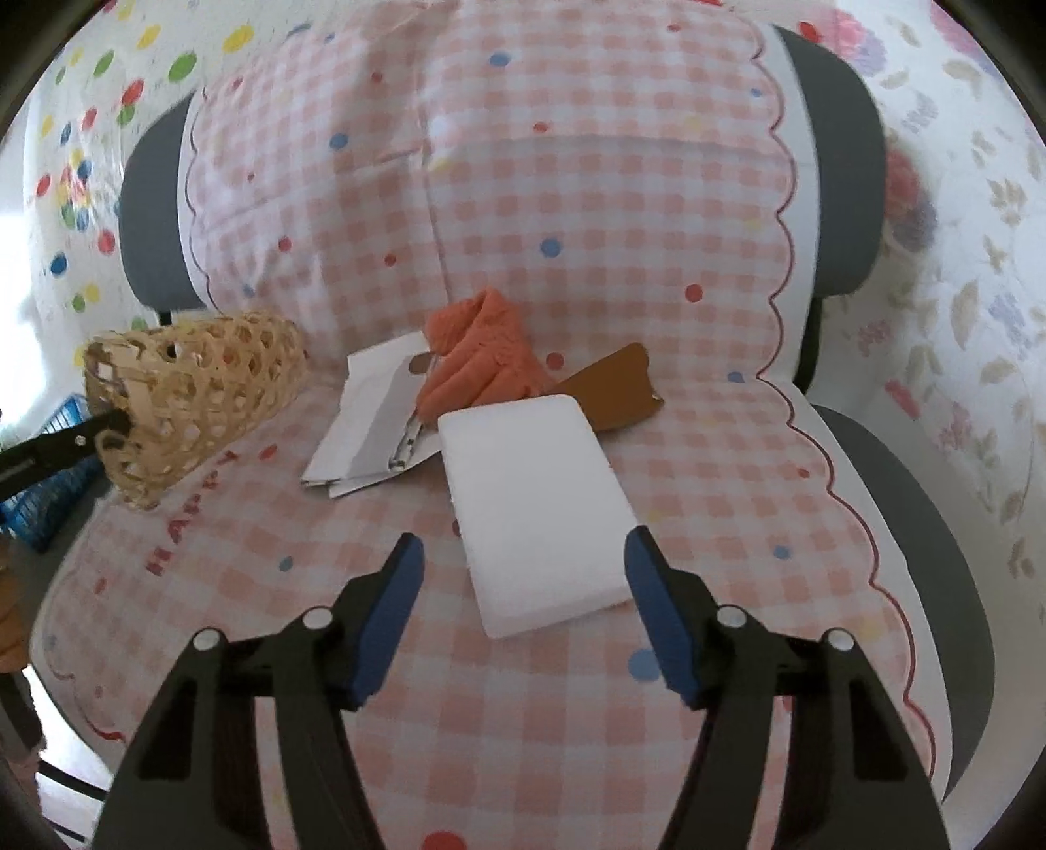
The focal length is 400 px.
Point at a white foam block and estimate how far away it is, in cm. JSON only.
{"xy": [542, 509], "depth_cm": 15.8}
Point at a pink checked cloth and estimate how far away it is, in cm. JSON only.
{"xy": [590, 161], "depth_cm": 23.1}
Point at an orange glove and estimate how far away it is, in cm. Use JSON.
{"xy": [488, 364], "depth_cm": 24.6}
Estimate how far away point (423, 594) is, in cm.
16.1
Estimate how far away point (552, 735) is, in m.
0.119
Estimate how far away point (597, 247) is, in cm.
27.1
